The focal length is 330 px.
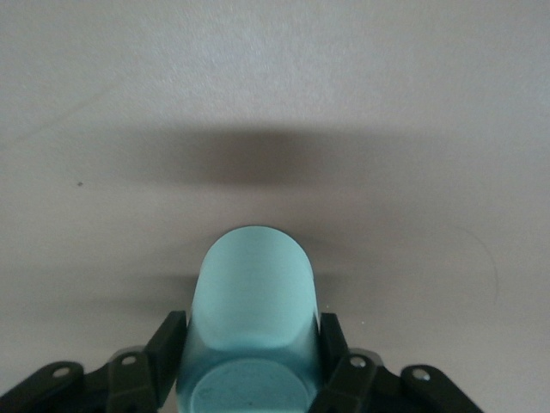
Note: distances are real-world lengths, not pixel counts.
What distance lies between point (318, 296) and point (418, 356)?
8.3 cm

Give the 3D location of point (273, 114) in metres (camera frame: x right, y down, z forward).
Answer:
(-0.002, -0.047, 0.170)

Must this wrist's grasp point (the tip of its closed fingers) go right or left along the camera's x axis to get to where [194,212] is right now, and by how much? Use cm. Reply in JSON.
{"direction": "left", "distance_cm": 3.5}

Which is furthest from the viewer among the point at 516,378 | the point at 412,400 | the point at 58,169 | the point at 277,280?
the point at 516,378

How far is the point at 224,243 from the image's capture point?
0.18 m

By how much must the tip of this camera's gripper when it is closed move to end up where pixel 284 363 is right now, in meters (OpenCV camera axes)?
(0.013, -0.005, -0.047)

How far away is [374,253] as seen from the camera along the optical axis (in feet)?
0.64

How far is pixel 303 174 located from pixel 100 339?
16.0 cm

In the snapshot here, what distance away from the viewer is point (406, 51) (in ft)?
0.54

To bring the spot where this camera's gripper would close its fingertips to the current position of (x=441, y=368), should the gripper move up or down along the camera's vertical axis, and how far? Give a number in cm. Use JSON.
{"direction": "down", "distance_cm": 4.8}

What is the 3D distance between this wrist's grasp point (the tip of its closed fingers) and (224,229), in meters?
0.06

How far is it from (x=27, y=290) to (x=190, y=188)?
0.12 metres

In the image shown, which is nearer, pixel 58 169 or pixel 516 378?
pixel 58 169

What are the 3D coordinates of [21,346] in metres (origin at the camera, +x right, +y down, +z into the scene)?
(-0.157, 0.085, 0.203)

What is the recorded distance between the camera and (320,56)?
16.3 centimetres

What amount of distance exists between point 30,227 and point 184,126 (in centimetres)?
10.4

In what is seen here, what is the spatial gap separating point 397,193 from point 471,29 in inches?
3.44

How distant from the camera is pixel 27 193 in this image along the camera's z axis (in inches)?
6.94

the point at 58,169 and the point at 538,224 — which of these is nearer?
the point at 58,169

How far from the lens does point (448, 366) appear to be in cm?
22.0

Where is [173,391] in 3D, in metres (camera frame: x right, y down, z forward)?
(-0.068, 0.120, 0.214)

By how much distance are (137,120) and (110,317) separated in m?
0.12

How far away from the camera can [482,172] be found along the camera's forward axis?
0.18 m

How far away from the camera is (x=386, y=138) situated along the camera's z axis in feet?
0.58

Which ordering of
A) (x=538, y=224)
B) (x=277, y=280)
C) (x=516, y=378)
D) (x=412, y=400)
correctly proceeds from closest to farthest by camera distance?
(x=412, y=400)
(x=277, y=280)
(x=538, y=224)
(x=516, y=378)

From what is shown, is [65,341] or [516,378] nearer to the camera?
[65,341]

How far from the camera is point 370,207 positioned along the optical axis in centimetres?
18.6
